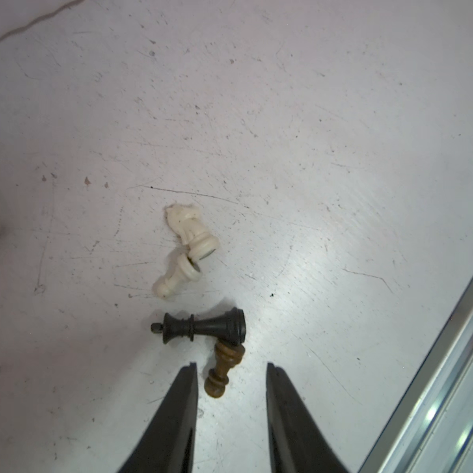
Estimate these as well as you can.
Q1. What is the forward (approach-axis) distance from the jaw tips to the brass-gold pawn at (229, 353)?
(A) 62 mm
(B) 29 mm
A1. (B)

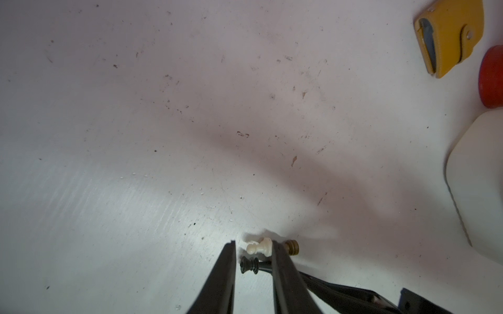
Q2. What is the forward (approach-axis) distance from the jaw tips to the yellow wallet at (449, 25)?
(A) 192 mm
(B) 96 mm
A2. (A)

